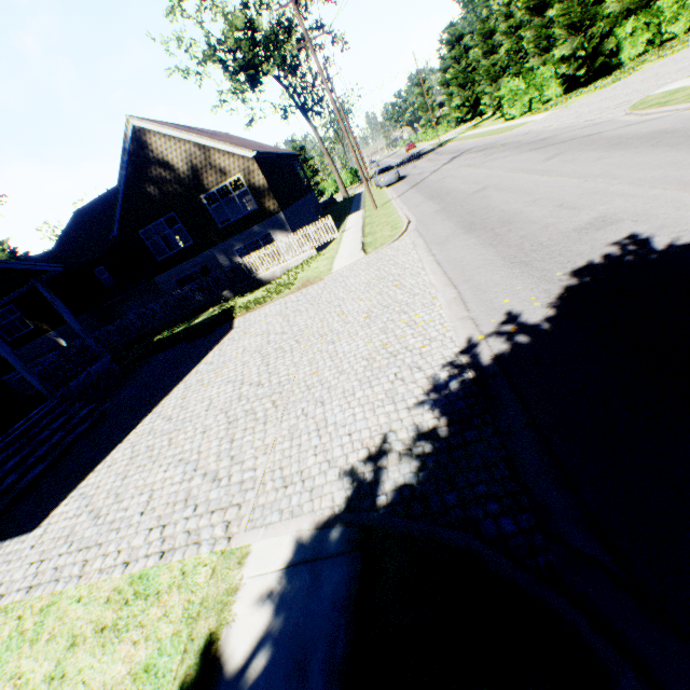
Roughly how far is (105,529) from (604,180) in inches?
504

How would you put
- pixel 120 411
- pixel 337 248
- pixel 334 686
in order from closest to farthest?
pixel 334 686 < pixel 120 411 < pixel 337 248

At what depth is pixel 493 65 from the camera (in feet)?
123

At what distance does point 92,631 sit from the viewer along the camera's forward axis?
3910mm

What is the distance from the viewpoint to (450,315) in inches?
247

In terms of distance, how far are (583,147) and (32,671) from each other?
18079 millimetres

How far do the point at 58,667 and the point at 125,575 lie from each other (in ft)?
3.03

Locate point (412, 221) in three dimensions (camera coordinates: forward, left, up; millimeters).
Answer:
(14555, -2843, 5208)

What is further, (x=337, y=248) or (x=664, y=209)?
(x=337, y=248)

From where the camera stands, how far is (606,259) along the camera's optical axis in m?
5.56

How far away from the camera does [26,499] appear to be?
787 centimetres

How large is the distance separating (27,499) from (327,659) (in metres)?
8.90

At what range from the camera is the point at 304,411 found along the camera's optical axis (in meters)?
5.75

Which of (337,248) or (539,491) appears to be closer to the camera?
(539,491)

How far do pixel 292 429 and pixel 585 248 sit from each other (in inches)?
237

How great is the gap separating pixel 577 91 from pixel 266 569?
38.6 m

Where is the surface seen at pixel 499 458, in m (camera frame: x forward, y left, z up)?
(3.42, -1.53, -1.13)

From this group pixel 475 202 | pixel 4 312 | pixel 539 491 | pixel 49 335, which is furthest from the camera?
pixel 4 312

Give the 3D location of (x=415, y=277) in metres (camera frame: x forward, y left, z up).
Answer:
(8.62, -1.77, 1.68)

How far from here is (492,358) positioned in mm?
4746

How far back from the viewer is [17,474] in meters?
8.39

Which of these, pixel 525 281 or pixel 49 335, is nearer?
pixel 525 281

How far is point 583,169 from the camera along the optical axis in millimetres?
10031
